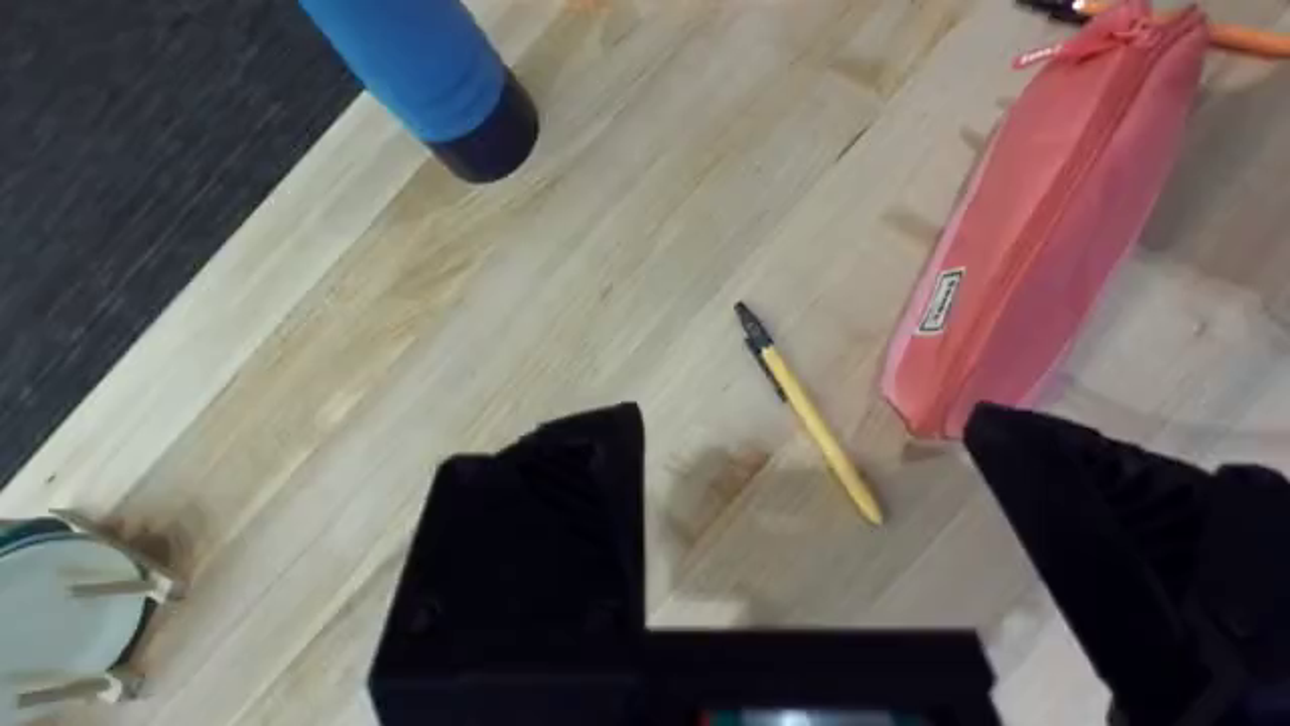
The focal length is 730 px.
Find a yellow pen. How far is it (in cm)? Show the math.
Location: (758, 341)
Opposite edges: (735, 306), (878, 524)
Apparent size = √((878 - 735)² + (524 - 306)²) = 261 px
True size ≈ 14.6 cm
Distance from the camera = focal length · true size / apparent size = 730 · 14.6 / 261 = 40.8 cm
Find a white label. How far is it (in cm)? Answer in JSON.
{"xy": [948, 281], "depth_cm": 37.8}
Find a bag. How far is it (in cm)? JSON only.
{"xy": [1041, 232], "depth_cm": 34.0}
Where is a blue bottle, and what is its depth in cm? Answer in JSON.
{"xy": [414, 47], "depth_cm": 38.5}
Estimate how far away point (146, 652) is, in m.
0.488
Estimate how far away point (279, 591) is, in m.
0.474
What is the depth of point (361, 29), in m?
0.368
